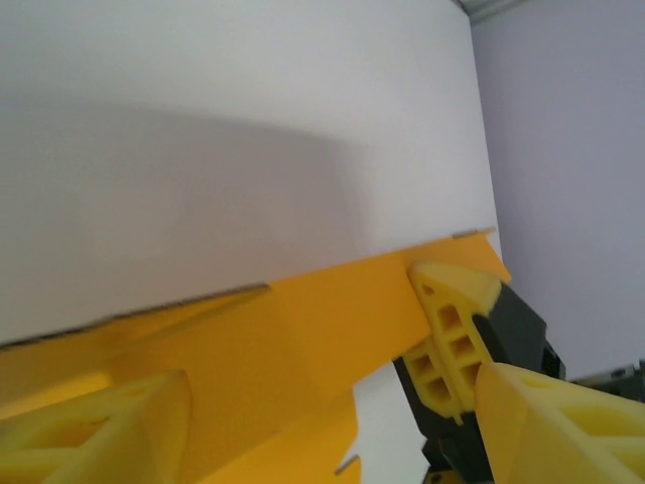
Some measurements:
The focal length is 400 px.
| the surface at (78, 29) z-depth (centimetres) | 20.1 |
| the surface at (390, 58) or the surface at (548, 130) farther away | surface at (548, 130) |
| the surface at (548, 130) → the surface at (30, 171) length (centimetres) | 70.8 |
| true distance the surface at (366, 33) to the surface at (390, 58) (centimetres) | 4.9 |
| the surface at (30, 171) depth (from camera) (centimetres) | 18.0 |
